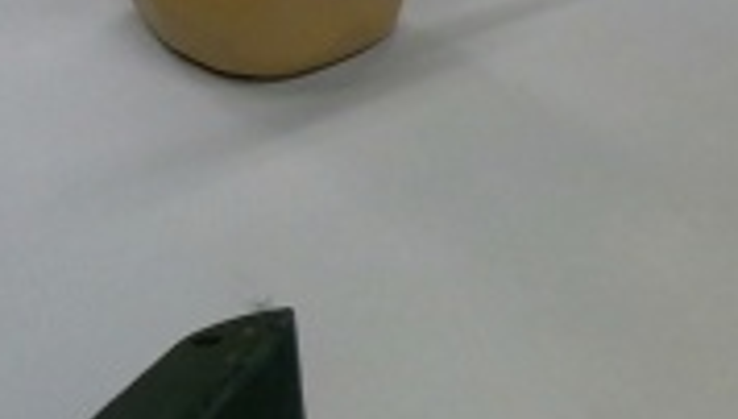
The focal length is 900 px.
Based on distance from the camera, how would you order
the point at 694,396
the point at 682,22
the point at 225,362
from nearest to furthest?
1. the point at 225,362
2. the point at 694,396
3. the point at 682,22

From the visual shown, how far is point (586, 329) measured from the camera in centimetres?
21.5

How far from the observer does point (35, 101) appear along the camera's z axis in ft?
0.87

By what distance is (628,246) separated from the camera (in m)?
0.24

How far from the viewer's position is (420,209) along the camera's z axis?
0.807 ft

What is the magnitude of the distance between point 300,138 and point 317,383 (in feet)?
0.29

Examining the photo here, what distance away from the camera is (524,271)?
0.23 m

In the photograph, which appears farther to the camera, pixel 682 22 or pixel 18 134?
pixel 682 22

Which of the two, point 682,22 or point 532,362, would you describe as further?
point 682,22

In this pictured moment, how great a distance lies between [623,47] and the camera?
331 mm

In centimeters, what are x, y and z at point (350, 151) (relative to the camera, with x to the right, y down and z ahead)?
(-0.4, -1.6, 26.2)

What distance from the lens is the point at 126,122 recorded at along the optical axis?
263 mm

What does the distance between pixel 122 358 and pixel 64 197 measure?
0.06m

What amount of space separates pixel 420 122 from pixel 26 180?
0.10 metres

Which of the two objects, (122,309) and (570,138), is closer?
(122,309)

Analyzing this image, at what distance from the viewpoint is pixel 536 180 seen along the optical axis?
26.1 cm

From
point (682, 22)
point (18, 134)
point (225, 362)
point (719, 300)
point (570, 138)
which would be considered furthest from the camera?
point (682, 22)

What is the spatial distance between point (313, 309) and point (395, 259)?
0.03 meters

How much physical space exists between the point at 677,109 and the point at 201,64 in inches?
6.05

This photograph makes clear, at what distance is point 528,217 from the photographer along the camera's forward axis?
0.811ft

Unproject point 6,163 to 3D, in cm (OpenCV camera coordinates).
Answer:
(-8.5, -1.0, 24.5)

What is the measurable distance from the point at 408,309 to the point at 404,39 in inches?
5.06

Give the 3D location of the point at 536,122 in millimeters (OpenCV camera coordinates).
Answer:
(53, -28, 284)
